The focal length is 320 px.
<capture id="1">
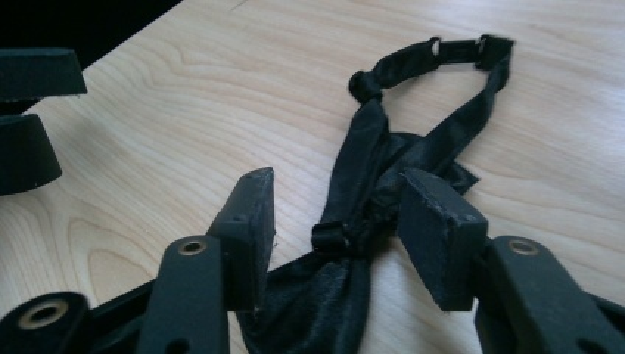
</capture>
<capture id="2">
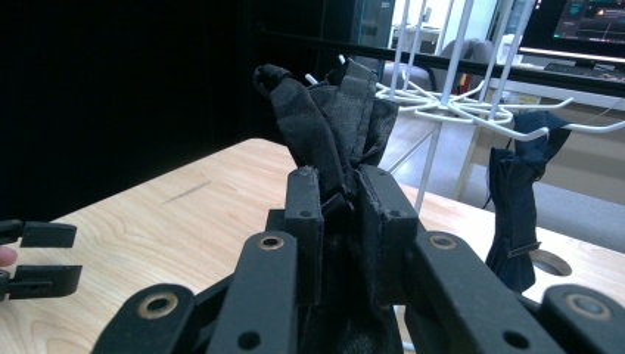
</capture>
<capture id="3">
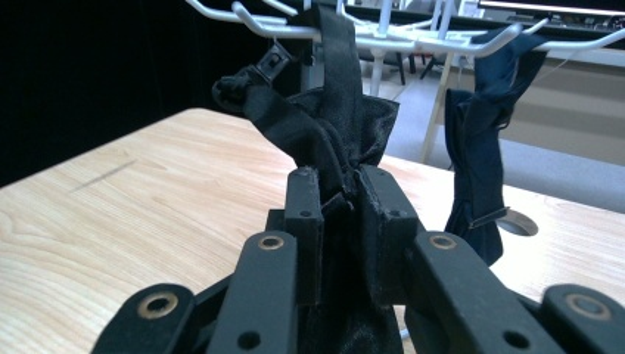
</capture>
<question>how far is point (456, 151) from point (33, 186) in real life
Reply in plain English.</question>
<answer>Just about 0.456m.</answer>
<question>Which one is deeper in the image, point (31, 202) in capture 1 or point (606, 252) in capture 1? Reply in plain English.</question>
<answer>Point (31, 202) in capture 1 is deeper.</answer>
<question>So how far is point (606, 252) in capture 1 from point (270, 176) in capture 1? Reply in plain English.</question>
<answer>It comes to 0.108m.</answer>
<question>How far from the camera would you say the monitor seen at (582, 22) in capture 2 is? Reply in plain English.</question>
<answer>The monitor seen at (582, 22) in capture 2 sits about 1.360m away.</answer>
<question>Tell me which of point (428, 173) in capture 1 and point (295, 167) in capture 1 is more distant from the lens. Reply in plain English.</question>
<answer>Point (295, 167) in capture 1 is more distant.</answer>
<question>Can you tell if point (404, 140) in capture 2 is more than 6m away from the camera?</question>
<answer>No</answer>
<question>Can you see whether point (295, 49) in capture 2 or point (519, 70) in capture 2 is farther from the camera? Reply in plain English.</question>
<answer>Point (295, 49) in capture 2 is the farther one.</answer>
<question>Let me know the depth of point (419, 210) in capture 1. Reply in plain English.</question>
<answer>It's roughly 0.081m from the lens.</answer>
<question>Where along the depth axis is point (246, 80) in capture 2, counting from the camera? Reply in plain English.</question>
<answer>1.438m.</answer>
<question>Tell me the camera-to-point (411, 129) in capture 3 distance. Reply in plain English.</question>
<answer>I'd estimate 2.196m.</answer>
